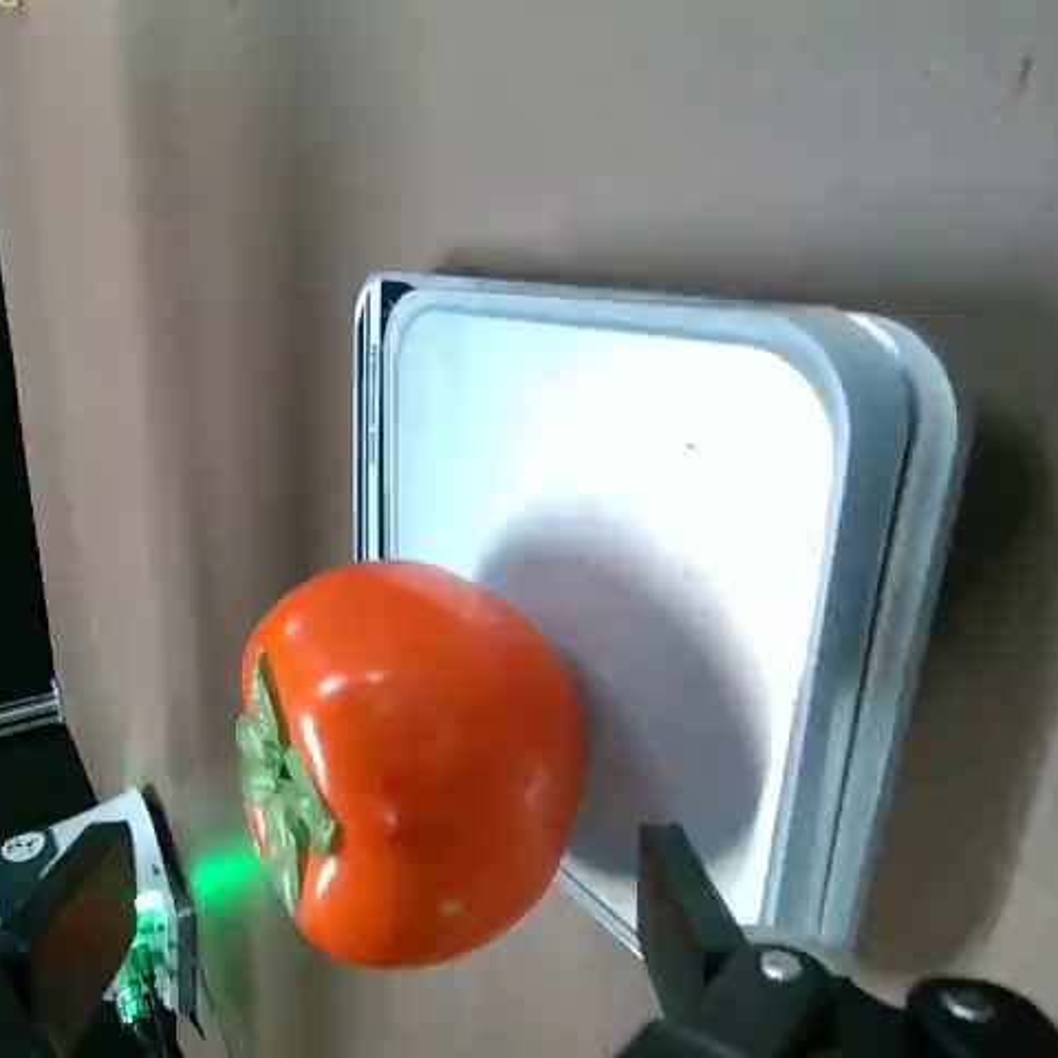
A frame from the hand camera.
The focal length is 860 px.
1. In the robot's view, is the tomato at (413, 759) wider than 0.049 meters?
Yes.
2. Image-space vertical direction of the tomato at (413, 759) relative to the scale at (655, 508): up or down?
down
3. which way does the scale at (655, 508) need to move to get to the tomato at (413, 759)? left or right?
left
